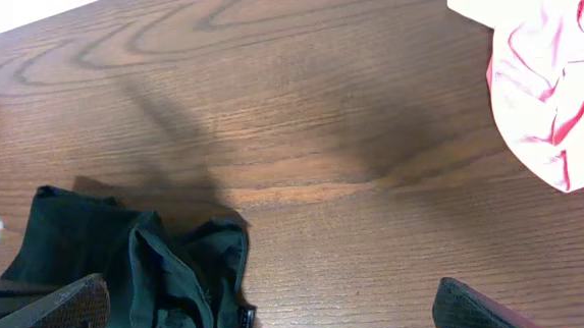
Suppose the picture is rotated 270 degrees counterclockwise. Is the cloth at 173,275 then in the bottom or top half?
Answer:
Top.
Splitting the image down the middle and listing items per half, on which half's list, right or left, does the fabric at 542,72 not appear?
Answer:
Left.
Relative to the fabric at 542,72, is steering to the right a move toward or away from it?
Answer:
Toward.
